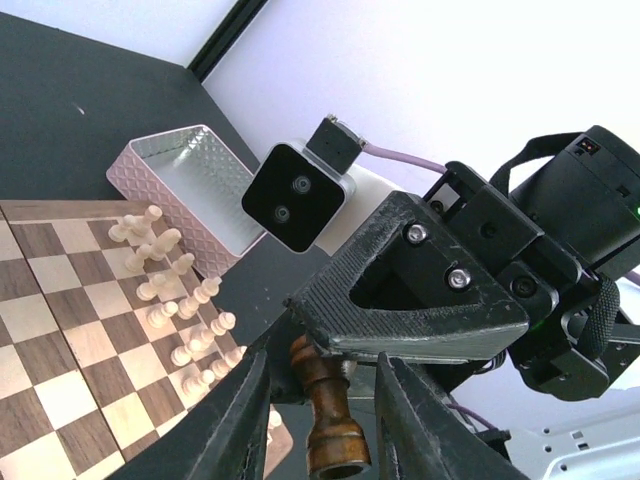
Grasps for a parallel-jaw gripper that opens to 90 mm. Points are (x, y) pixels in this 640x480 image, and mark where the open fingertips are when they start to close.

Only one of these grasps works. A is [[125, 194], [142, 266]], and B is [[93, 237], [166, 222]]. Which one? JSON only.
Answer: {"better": "B", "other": "blocked"}

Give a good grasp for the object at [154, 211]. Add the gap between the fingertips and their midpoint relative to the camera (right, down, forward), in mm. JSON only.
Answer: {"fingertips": [[93, 237], [166, 222]], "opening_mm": 84, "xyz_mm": [-176, -13, 365]}

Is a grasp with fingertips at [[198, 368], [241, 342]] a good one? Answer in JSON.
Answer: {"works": false, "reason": "slips"}

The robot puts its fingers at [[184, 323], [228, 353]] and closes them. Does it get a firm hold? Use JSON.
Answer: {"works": true}

